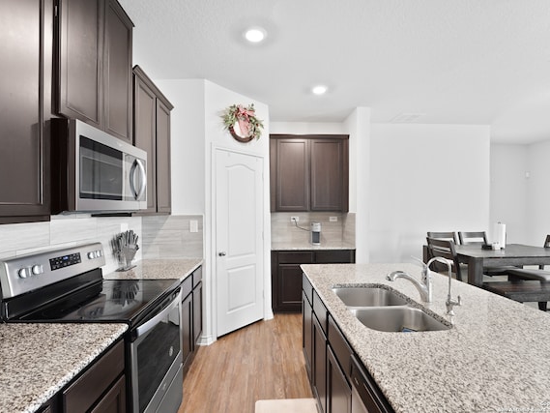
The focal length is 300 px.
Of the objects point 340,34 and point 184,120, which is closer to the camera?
point 340,34

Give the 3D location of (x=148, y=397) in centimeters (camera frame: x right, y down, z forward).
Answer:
(-64, 97, 152)

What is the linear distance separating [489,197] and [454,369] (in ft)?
18.1

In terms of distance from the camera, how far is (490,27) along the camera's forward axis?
2188 mm

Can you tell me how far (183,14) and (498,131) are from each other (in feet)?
17.8

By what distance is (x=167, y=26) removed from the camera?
2.15 meters

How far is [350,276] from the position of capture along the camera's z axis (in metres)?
2.24

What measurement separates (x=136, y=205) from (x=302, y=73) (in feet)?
6.67

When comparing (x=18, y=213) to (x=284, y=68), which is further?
(x=284, y=68)

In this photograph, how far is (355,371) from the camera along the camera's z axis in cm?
113

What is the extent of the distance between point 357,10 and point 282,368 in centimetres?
280

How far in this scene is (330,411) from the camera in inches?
62.0

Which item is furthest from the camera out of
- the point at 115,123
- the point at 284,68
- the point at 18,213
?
the point at 284,68

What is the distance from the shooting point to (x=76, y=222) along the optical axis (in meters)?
2.00

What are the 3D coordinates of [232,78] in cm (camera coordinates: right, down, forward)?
(-43, -130, 304)

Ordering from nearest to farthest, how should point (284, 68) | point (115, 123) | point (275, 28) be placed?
1. point (115, 123)
2. point (275, 28)
3. point (284, 68)

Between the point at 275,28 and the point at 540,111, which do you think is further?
the point at 540,111

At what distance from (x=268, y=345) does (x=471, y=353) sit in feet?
7.54

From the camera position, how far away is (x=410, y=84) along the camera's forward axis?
3.26 m

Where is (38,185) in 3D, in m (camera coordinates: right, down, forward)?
(-0.91, -0.08, 1.14)

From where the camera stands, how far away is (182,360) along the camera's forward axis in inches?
84.4

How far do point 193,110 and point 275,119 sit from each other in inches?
66.8

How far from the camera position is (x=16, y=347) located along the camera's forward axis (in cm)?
107
